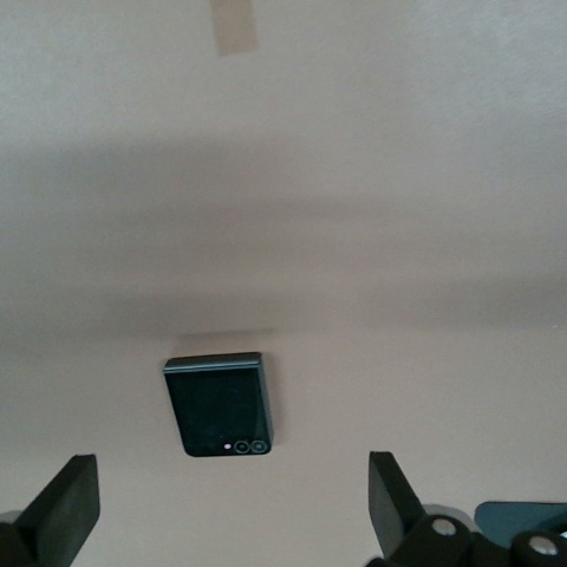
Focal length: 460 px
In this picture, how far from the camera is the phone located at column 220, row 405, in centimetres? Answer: 34.1cm
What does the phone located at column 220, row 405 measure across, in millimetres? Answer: 71mm
